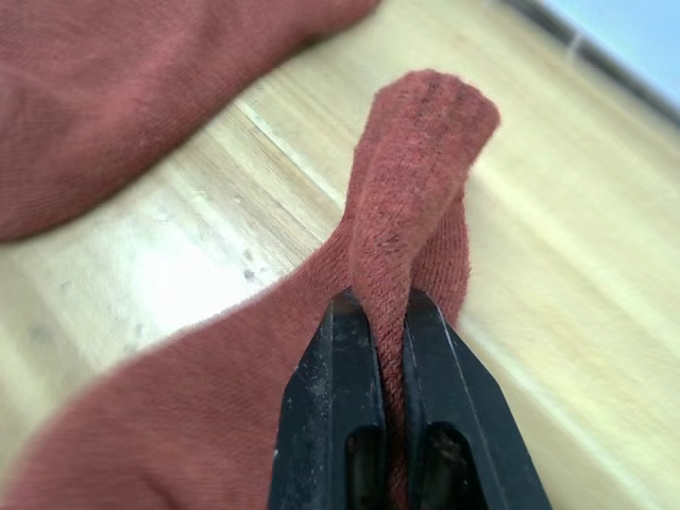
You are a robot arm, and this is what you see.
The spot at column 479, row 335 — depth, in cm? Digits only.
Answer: 13.2
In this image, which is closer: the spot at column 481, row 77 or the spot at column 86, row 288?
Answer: spot at column 86, row 288
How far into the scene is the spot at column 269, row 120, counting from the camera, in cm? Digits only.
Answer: 16.0
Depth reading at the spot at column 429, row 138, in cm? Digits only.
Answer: 8.9
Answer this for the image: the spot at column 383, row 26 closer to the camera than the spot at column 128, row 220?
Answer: no
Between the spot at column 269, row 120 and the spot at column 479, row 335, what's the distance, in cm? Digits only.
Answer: 10.9
